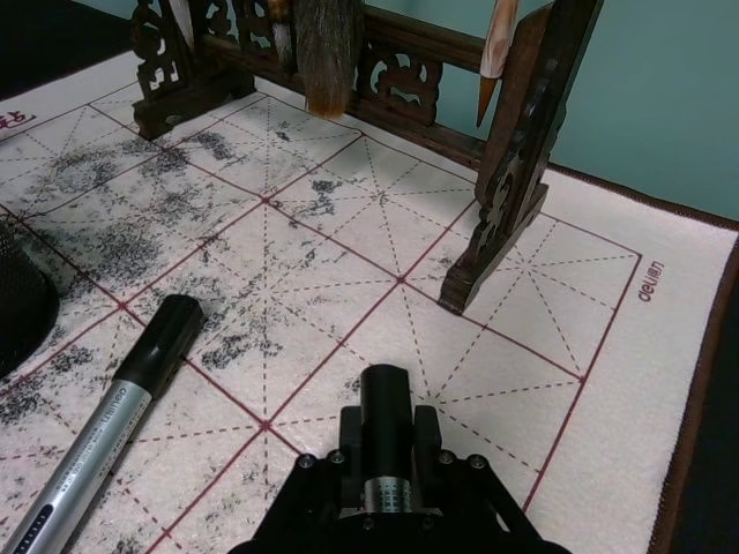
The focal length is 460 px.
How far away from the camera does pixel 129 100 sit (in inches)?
14.00

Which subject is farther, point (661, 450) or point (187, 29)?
point (187, 29)

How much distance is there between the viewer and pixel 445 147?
0.228 m

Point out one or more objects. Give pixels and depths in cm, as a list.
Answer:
- short black marker (386, 420): 15.2 cm

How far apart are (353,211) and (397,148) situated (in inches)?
2.99

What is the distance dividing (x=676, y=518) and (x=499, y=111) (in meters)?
0.171

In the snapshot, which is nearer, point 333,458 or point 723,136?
point 333,458

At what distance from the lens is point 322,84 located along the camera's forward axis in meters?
0.221

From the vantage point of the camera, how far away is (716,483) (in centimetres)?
17.2

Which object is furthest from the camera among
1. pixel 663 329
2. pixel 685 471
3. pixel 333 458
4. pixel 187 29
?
pixel 187 29

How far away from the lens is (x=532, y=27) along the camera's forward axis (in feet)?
0.554

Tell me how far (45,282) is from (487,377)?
21.8 cm

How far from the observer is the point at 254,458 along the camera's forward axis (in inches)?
7.02

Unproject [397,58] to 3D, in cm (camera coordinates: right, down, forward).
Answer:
(1.5, -10.6, 21.9)

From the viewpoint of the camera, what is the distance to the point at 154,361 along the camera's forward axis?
0.619 ft

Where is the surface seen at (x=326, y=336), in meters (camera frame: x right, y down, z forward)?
(-0.019, 0.028, 0.216)

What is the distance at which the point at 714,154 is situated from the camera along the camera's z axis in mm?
269

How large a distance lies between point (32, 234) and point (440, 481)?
0.851ft
